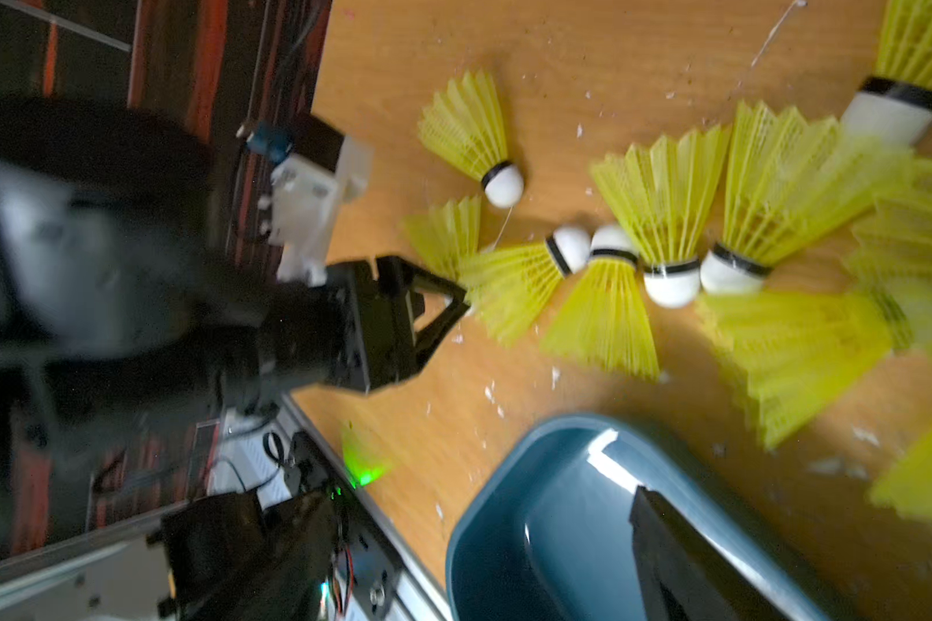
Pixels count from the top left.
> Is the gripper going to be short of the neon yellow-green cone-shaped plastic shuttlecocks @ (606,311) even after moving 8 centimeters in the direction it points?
Yes.
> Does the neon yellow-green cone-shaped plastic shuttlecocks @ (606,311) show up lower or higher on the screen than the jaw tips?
Higher.
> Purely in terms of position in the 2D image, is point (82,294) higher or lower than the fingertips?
Higher.
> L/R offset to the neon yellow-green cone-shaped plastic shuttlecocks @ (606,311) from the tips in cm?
7.7 centimeters to the right.
